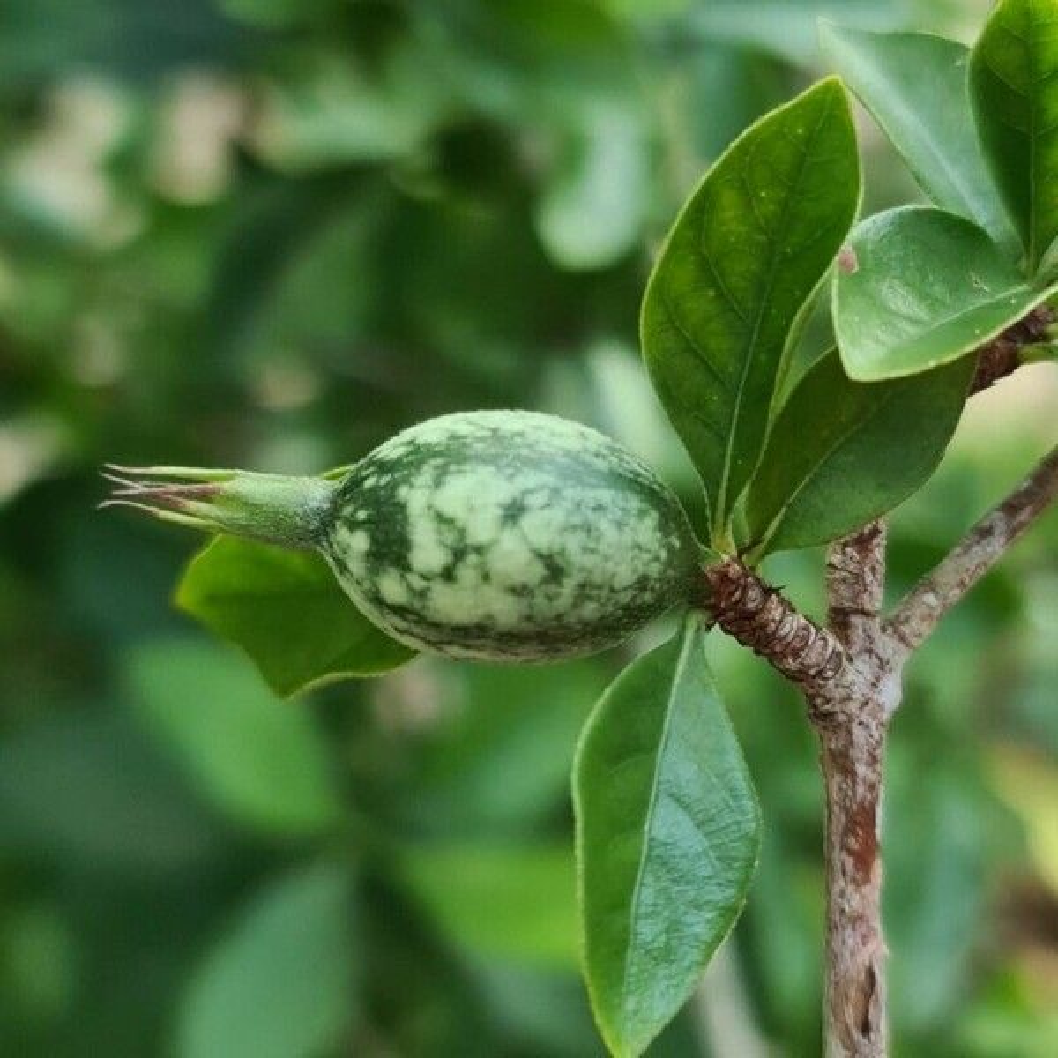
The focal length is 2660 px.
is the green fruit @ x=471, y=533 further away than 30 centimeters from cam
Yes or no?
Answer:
No.
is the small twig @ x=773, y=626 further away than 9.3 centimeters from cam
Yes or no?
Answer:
Yes.
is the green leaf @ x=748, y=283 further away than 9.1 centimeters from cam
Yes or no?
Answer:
Yes.
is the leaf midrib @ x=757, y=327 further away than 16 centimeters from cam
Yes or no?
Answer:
Yes.
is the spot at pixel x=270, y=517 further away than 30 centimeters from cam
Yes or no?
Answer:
No.
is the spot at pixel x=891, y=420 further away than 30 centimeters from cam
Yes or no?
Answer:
No.
